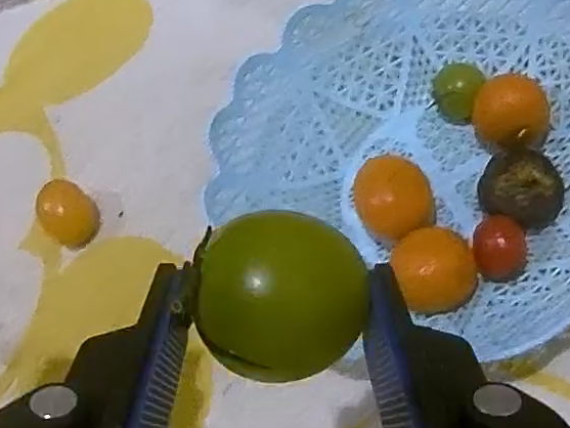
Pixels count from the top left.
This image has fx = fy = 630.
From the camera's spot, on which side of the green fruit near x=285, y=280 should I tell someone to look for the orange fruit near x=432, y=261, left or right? Right
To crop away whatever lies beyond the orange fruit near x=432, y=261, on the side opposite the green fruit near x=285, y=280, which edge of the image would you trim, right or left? Right
